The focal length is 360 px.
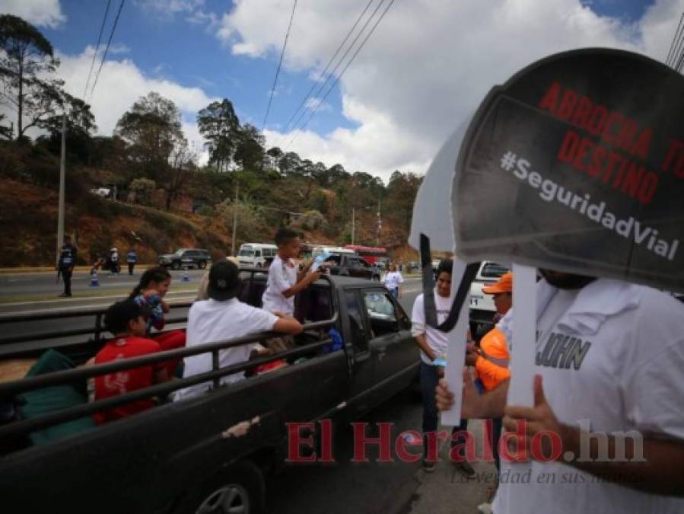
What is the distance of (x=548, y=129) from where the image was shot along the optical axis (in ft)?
2.67

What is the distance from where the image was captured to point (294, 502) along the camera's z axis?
264 cm

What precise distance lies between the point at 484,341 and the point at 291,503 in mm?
1811

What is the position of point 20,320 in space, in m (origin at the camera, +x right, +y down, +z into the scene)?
(-2.31, 0.46, 2.62)

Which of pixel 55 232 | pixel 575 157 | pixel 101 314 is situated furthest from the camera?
pixel 55 232

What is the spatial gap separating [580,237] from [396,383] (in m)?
3.43

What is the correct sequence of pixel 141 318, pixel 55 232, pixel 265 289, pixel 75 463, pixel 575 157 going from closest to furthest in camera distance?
pixel 575 157, pixel 75 463, pixel 141 318, pixel 265 289, pixel 55 232

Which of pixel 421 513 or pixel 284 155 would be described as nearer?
pixel 421 513

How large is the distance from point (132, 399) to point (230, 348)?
673 mm

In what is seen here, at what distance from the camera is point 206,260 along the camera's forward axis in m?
31.9

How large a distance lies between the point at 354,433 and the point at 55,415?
8.80ft

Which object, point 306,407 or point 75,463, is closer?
point 75,463

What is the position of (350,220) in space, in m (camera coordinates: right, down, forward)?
(1.44, -6.28, 62.56)

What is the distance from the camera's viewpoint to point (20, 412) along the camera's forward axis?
67.3 inches

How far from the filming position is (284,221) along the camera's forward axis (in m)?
55.2

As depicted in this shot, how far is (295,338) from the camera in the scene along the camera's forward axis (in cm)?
362

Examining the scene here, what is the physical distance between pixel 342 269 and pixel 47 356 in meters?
18.8

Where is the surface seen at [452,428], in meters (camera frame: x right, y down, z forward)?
(1.14, 1.78, 3.78)

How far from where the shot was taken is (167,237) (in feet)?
117

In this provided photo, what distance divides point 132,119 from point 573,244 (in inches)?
2185

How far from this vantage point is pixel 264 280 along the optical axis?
4070 mm

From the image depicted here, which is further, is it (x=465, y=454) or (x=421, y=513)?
(x=465, y=454)

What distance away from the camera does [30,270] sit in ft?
78.3
